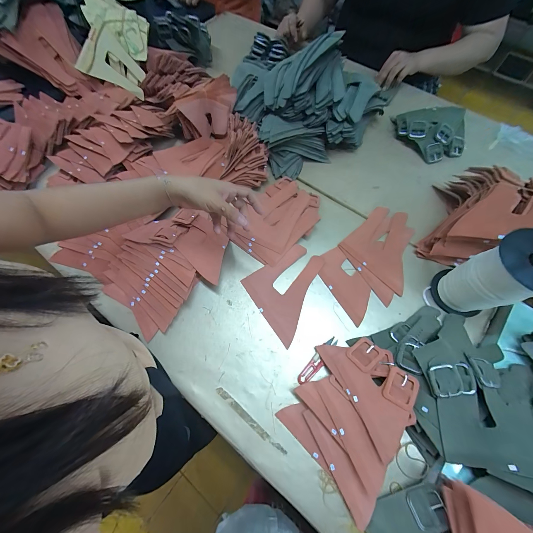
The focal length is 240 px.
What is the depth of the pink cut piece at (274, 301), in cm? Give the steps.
Endpoints: (242, 279), (289, 347)
Actual size ≈ 17.1 cm
Size in pixels = √((289 - 242)² + (347 - 279)²) = 83 px
Distance = focal length × actual size / size in pixels = 240 × 17.1 / 83 = 49.4 cm
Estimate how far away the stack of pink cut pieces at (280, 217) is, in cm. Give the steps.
Endpoints: (304, 190), (252, 256)
Actual size ≈ 19.0 cm
Size in pixels = √((304 - 252)² + (256 - 190)²) = 84 px
Distance = focal length × actual size / size in pixels = 240 × 19.0 / 84 = 54.3 cm
